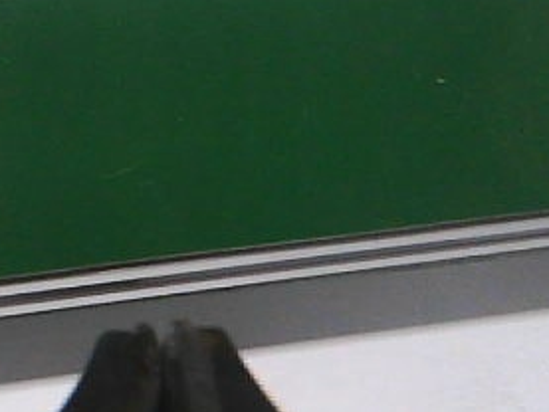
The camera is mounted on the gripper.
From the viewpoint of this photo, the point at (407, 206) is three hundred sixty-six millimetres away.
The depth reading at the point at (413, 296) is four hundred twenty-eight millimetres.
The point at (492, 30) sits four hundred thirty-six millimetres from the camera.
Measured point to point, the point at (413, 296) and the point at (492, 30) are one hundred twenty millimetres apart.
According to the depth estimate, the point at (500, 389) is four hundred six millimetres from the camera.
